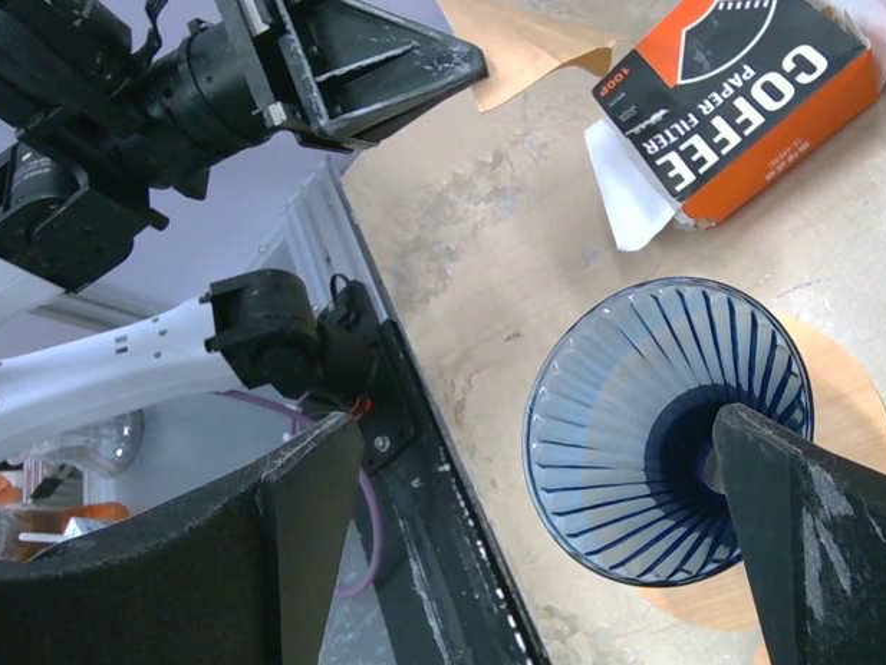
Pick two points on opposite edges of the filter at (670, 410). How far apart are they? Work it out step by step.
Real size ≈ 9.9 cm
Edges: (582, 564), (740, 292)
Size in pixels = sqrt((740 - 582)^2 + (564 - 292)^2) = 315 px
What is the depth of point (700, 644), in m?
0.361
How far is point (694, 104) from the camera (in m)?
0.395
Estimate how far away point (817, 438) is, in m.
0.220
